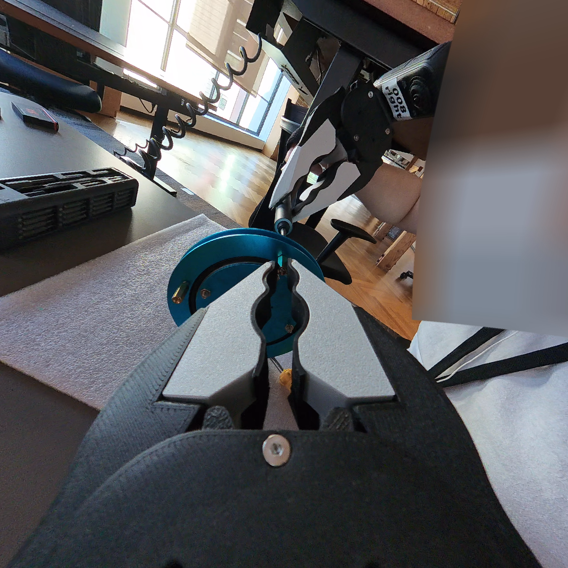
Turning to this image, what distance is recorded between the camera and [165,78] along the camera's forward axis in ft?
4.506

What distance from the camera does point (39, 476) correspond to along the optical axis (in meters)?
0.113

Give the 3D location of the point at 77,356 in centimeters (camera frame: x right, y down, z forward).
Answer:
(-13.6, 4.8, 15.7)

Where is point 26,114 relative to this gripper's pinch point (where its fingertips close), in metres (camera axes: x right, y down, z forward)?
(-0.395, -0.247, 0.214)

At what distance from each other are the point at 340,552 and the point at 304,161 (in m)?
0.260

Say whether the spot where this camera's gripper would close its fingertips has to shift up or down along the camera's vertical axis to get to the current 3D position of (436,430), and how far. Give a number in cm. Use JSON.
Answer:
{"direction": "down", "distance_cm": 4.9}

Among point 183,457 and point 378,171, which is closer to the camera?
point 183,457

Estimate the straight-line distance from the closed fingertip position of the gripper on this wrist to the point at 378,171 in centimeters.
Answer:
31.3

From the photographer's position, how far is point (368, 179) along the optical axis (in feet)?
0.892

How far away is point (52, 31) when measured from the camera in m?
0.857

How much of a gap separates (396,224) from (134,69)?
1.463m

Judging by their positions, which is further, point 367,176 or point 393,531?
point 367,176

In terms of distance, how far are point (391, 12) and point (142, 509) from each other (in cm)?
74.1

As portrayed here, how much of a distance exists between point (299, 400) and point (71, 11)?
8.304 ft

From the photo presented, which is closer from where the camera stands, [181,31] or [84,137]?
[84,137]

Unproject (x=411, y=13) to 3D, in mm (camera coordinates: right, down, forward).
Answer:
(242, -514, 453)

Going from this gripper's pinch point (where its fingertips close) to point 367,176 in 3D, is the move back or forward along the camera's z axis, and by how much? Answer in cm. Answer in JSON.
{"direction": "forward", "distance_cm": 11.8}

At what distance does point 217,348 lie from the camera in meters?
0.078

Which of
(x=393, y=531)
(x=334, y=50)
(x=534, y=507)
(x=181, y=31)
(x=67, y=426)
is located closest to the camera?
(x=393, y=531)

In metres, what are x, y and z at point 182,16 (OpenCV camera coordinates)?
(-1.398, -3.697, 3.289)

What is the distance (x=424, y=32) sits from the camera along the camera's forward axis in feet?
1.496

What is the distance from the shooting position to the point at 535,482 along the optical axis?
0.182 meters

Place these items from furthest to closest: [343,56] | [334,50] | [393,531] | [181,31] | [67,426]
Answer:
[181,31] > [334,50] > [343,56] > [67,426] > [393,531]

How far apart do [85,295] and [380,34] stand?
72.4cm

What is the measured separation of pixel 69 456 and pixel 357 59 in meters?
0.805

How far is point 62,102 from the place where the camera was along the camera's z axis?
1348mm

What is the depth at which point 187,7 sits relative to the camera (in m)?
3.272
